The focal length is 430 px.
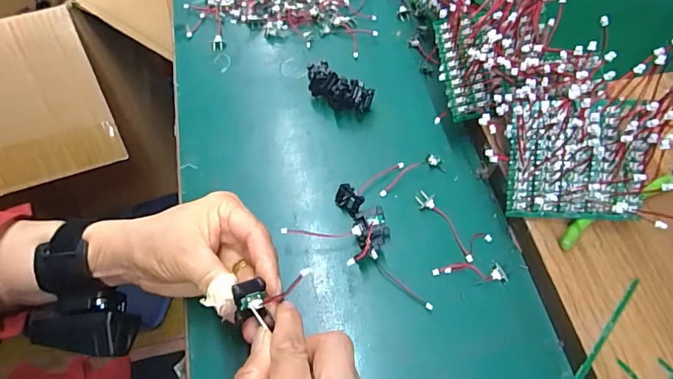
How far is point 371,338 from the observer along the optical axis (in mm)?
305

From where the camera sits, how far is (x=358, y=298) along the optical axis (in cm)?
32.0

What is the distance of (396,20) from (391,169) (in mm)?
190

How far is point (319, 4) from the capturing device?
46.4 cm

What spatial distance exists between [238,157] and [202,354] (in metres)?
0.167

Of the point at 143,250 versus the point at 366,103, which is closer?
the point at 143,250

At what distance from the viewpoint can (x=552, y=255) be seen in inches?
12.00

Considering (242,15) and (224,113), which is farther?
(242,15)

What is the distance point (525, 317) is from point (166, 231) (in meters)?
0.255

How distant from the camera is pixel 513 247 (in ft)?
1.101

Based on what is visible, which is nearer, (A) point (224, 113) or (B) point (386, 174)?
(B) point (386, 174)

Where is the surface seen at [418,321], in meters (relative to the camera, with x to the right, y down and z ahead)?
(0.058, 0.093, 0.309)

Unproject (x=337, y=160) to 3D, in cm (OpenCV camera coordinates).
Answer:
(0.1, -2.5, 37.9)

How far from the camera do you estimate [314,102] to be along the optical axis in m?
0.413

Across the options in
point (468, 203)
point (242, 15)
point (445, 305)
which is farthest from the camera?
point (242, 15)

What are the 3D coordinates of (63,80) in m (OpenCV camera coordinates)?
(-0.303, -0.121, 0.483)

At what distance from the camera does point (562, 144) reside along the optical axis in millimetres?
298

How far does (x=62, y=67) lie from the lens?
0.480 metres

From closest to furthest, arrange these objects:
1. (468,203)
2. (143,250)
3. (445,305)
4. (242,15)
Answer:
1. (143,250)
2. (445,305)
3. (468,203)
4. (242,15)

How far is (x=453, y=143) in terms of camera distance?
38.5 centimetres

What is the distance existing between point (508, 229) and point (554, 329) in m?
0.079

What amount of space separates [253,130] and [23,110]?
0.280 m

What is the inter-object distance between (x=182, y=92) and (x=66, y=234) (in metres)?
0.180
